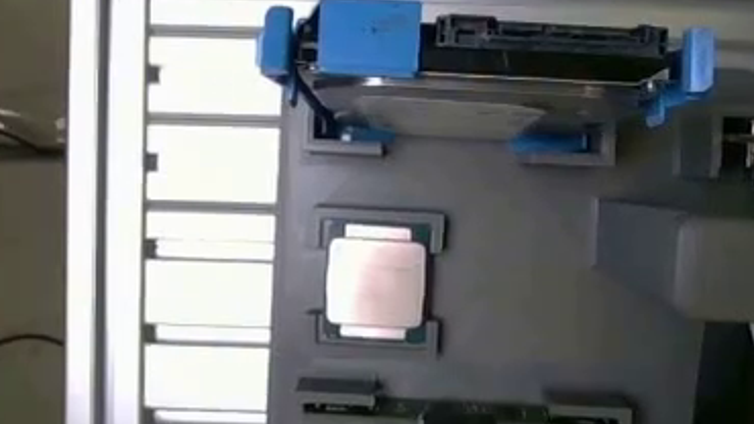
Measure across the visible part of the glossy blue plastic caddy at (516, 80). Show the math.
Actual size ≈ 11.3 cm
Endpoints: (258, 61), (705, 94)
Size in pixels = sqrt((705 - 258)^2 + (94 - 61)^2) = 448 px
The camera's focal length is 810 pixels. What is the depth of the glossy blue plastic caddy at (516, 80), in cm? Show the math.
Depth = focal length * actual size / size in pixels = 810 * 11.3 / 448 = 20.4 cm
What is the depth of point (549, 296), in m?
0.359
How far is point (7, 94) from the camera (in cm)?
117.0
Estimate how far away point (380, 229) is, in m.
0.348
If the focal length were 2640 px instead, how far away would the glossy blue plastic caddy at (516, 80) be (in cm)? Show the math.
Depth = focal length * actual size / size in pixels = 2640 * 11.3 / 448 = 66.6 cm
